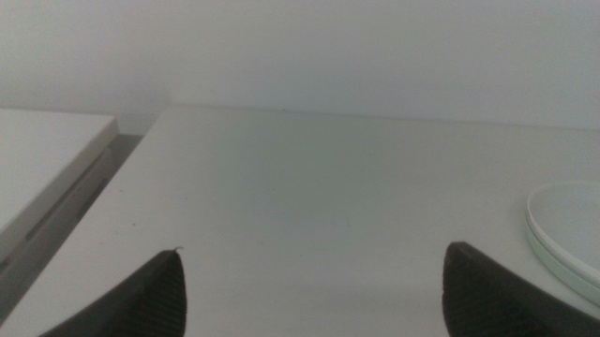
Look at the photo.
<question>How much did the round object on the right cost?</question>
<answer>The photo can't show that.</answer>
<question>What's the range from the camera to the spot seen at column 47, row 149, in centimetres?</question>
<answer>The spot seen at column 47, row 149 sits about 49.3cm away.</answer>
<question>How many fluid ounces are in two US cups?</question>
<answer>There are 16 US fluid ounces in two US cups.</answer>
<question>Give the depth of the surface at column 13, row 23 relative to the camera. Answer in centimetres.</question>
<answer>Its depth is about 57.4cm.</answer>
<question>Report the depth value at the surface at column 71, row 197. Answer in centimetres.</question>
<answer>The camera is 47.8cm from the surface at column 71, row 197.</answer>
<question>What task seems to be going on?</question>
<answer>No clear task is visible, as the gripper is open over a mostly bare surface and isn't holding anything.</answer>
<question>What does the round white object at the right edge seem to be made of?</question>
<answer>Possibly plastic or ceramic.</answer>
